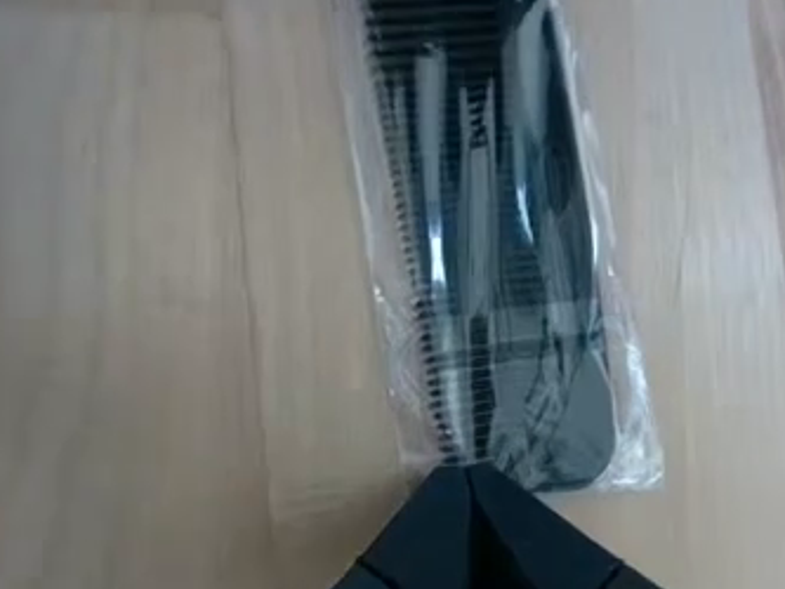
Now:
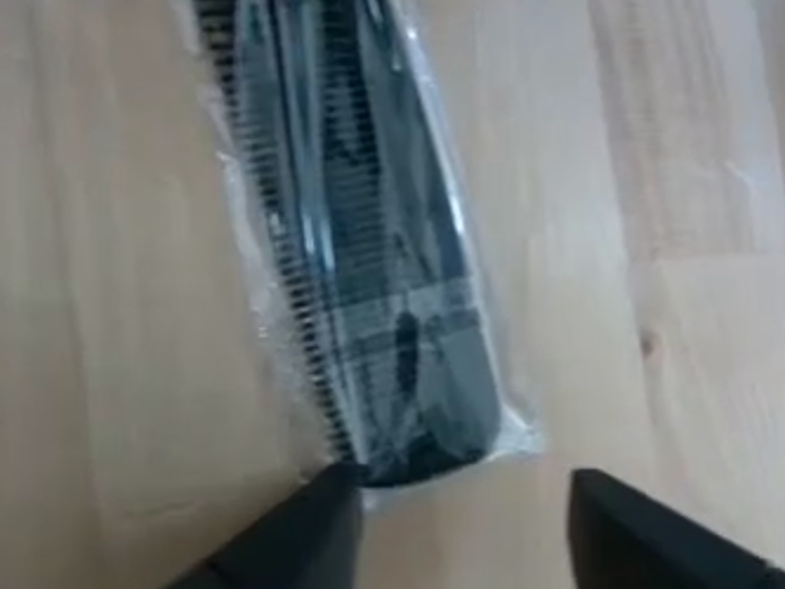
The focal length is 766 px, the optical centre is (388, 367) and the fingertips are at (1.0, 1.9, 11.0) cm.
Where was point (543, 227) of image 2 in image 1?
[697, 237]
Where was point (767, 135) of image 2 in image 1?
out of view
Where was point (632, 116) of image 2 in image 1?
out of view
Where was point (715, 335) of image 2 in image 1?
out of view
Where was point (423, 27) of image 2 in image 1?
[580, 35]
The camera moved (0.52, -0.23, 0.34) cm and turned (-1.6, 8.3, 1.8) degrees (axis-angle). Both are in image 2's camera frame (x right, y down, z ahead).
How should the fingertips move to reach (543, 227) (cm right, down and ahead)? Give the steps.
Match in image 1: (697, 237)
Lens distortion: small, but the parallax is too slight for a reliable depth
Estimated depth ≈ 11.1 cm
Right of the camera = (x - centre x) × depth / focal length = (543 - 388) × 11.1 / 766 = 2.2 cm
Down from the camera = (y - centre y) × depth / focal length = (227 - 367) × 11.1 / 766 = -2.0 cm
Offset = (right, down, depth) - fingertips = (2.2, -2.0, 11.1) - (1.0, 1.9, 11.0) = (1.2, -3.9, 0.1) cm
If I closed now, would that point be between the fingertips? no
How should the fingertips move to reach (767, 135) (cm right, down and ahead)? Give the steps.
Match in image 1: out of view, so can't triangulate
Estimated depth ≈ 13.3 cm
Right of the camera = (x - centre x) × depth / focal length = (767 - 388) × 13.3 / 766 = 6.6 cm
Down from the camera = (y - centre y) × depth / focal length = (135 - 367) × 13.3 / 766 = -4.0 cm
Offset = (right, down, depth) - fingertips = (6.6, -4.0, 13.3) - (1.0, 1.9, 11.0) = (5.6, -5.9, 2.3) cm
If I closed now, would that point be between the fingertips? no
